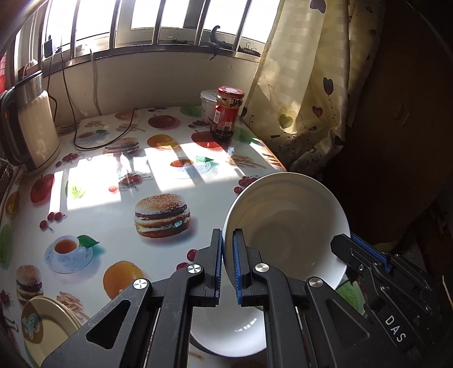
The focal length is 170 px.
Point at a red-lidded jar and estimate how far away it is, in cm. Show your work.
Position in the image: (228, 113)
Endpoints: (214, 110), (237, 115)
Size in pixels = sqrt((237 - 214)^2 + (115 - 110)^2) = 24 px
Physical size ≈ 5.6 cm
Depth = focal length * physical size / size in pixels = 170 * 5.6 / 24 = 39.7 cm
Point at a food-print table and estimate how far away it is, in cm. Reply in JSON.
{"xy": [113, 215], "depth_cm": 24.5}
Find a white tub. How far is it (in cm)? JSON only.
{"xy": [208, 104], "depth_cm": 44.1}
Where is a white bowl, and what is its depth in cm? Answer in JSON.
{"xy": [286, 229], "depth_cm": 15.7}
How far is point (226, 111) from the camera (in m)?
0.388
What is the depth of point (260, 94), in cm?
52.2
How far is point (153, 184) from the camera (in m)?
0.307
